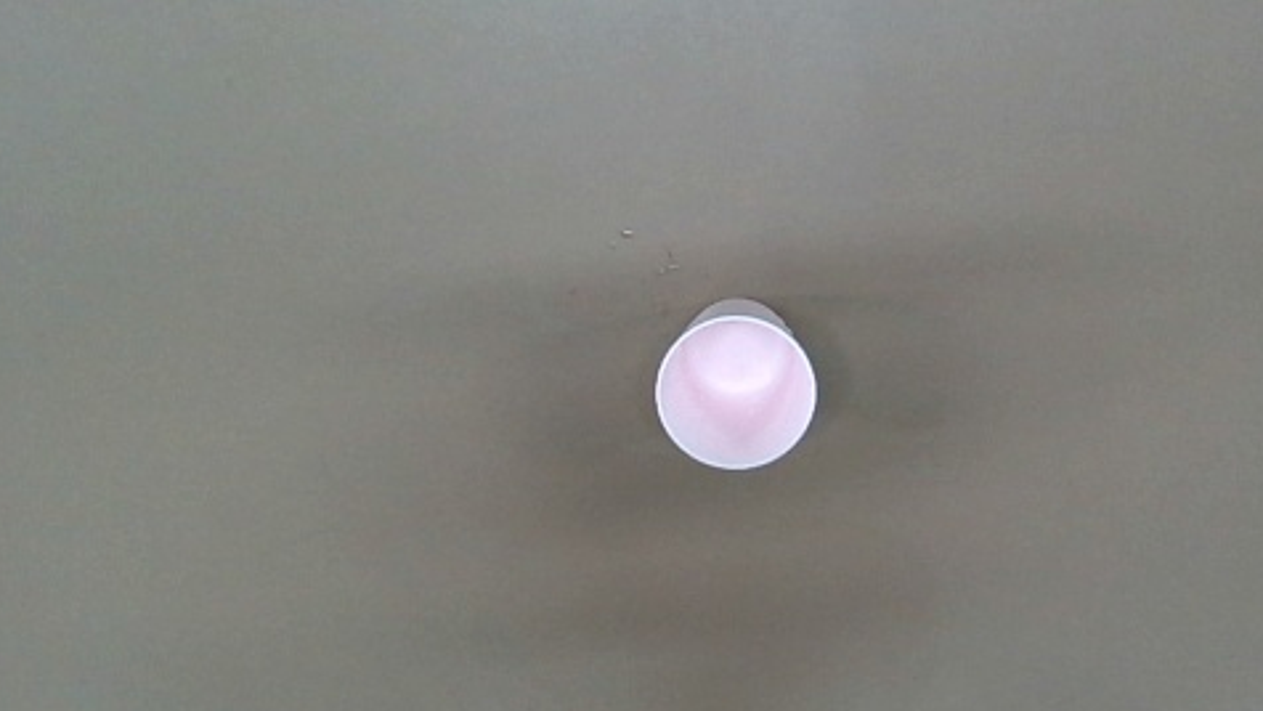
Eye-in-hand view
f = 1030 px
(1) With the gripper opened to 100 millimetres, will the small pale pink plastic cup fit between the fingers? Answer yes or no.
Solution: Yes
